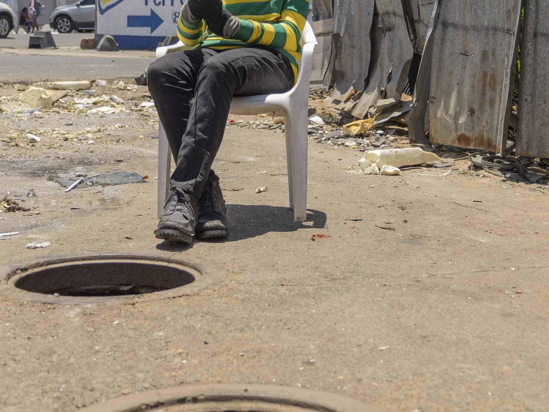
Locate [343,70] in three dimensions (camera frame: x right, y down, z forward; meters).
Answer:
(0.62, -1.23, 8.51)

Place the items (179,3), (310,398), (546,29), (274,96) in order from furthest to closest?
1. (179,3)
2. (546,29)
3. (274,96)
4. (310,398)

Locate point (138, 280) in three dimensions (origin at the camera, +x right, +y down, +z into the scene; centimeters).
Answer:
(-54, 29, 371)

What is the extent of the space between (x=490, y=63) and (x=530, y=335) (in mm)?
3194

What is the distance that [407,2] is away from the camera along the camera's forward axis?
694 centimetres

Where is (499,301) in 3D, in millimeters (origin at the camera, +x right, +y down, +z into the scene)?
(738, 311, 3149)

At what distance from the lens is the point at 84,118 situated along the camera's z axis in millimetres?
8291

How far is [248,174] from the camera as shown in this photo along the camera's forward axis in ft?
18.6

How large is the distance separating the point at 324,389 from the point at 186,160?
1653 millimetres

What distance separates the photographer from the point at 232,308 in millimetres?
3022

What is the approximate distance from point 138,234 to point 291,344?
60.9 inches

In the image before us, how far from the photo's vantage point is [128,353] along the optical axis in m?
2.64

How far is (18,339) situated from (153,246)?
3.79 ft

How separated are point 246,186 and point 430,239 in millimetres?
1548

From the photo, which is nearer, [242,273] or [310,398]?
[310,398]

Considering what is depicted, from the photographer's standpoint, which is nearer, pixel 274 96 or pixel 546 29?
pixel 274 96

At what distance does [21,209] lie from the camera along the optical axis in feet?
15.3

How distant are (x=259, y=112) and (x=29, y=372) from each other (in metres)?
2.04

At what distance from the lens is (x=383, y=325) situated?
2880 millimetres

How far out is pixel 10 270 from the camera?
11.4ft

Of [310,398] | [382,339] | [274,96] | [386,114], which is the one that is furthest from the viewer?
[386,114]

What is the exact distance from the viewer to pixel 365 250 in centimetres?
382

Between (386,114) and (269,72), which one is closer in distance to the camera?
(269,72)
